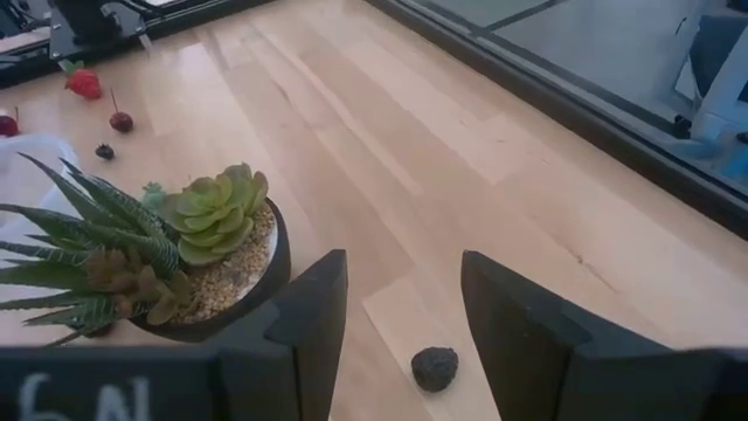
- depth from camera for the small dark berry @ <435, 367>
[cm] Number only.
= 21
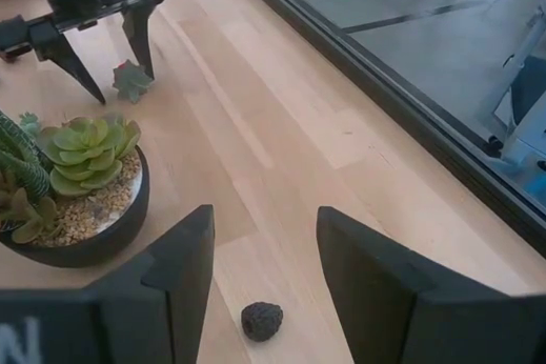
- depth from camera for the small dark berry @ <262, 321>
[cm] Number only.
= 21
